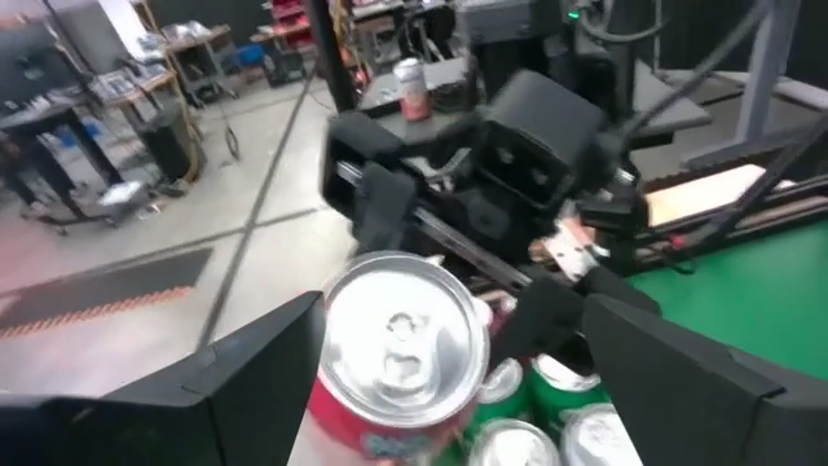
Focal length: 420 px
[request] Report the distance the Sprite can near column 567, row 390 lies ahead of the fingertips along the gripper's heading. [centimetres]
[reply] Projected onto the approach axis, the distance from the fingertips to the Sprite can near column 567, row 390 comes to 16.3 centimetres.
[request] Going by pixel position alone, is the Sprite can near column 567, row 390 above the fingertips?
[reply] No.
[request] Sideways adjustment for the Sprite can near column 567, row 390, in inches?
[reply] The off-center distance of the Sprite can near column 567, row 390 from the gripper centerline is 4.1 inches right.
